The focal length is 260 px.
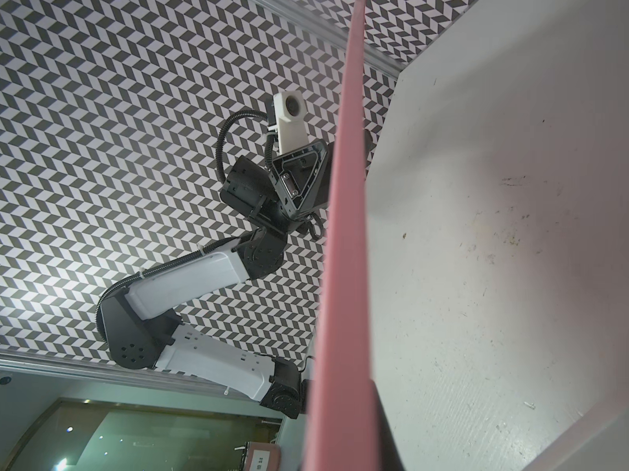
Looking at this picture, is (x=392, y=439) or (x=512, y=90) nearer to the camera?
(x=392, y=439)

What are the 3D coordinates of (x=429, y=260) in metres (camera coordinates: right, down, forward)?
(0.145, 0.030, 0.329)

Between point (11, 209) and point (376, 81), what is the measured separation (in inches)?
35.46

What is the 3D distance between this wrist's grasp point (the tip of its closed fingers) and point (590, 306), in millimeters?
192

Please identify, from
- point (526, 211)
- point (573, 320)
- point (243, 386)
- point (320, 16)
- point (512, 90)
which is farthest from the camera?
point (320, 16)

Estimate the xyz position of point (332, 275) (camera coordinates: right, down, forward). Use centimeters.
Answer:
(0.6, 1.1, 8.0)

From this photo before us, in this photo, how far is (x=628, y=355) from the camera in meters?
0.143

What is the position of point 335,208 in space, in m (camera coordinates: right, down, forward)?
(0.008, -0.008, 0.091)

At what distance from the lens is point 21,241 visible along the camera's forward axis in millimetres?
624

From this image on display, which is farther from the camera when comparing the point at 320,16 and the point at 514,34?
the point at 320,16

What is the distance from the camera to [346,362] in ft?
0.213

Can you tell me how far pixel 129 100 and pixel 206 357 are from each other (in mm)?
565

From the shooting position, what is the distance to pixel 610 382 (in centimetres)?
14.6

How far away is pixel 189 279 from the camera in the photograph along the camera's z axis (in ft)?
1.373

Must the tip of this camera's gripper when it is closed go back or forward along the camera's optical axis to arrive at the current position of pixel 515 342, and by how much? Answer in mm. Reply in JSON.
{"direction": "forward", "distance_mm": 109}

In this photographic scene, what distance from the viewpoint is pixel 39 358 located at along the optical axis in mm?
657

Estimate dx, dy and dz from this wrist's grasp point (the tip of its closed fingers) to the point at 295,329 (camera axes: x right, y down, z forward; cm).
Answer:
(-6.0, 21.7, 71.6)

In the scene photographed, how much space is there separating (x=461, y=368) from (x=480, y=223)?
0.137 meters

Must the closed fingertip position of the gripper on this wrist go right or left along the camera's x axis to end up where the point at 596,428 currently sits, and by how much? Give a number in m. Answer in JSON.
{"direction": "right", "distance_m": 0.159}

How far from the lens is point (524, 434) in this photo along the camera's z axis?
17.9cm

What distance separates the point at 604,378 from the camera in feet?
0.490

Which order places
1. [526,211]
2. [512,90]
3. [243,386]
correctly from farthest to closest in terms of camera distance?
[243,386] > [512,90] > [526,211]

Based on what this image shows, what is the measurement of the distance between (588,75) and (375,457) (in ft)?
1.035

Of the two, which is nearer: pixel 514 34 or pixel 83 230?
pixel 514 34

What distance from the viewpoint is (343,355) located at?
0.066 metres

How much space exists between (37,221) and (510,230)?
2.963 ft

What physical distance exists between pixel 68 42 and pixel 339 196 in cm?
81.3
